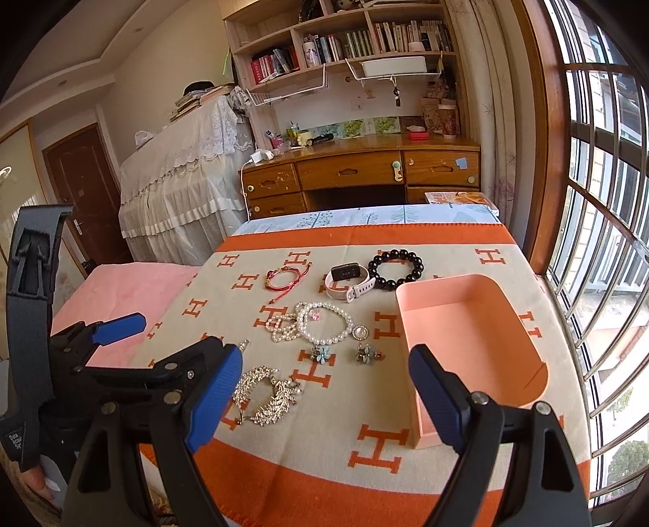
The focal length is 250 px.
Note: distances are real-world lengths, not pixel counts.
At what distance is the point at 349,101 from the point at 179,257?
1.562 meters

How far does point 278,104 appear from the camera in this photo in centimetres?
133.5

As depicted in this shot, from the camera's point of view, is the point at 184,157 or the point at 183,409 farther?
the point at 184,157

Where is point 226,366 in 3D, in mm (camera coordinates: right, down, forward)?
(-42, 37, 95)

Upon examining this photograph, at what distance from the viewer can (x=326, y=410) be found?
226 millimetres

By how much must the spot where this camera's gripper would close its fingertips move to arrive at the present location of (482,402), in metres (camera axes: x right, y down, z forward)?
(0.054, 0.007, -0.063)

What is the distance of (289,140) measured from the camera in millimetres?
1402

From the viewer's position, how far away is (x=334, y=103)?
4.130ft

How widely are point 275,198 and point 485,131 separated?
1.041 metres

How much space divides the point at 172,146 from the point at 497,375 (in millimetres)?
1921

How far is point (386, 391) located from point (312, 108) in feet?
5.339

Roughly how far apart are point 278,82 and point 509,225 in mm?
1410

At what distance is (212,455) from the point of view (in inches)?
7.74

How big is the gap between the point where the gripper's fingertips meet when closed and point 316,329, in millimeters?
191

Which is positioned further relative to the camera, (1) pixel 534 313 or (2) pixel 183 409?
(1) pixel 534 313

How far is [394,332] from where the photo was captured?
285mm

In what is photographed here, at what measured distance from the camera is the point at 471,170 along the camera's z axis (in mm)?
825

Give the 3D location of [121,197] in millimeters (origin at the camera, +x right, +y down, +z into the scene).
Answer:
(-1923, -775, 1664)

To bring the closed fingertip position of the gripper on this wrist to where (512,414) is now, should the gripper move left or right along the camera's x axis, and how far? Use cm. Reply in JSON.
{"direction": "right", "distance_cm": 6.6}

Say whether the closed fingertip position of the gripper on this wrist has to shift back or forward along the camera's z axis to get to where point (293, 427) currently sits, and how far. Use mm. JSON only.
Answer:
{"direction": "forward", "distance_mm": 88}

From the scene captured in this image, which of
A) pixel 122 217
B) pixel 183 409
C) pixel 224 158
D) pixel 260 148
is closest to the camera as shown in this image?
pixel 183 409

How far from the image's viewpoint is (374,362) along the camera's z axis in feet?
0.853

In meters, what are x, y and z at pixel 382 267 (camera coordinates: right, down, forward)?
(0.091, -0.019, 0.388)

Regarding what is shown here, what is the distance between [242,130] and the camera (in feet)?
4.038

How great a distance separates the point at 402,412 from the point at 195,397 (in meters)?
0.201

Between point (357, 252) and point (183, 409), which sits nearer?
point (183, 409)

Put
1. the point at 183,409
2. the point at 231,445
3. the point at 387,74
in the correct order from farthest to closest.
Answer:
1. the point at 387,74
2. the point at 231,445
3. the point at 183,409
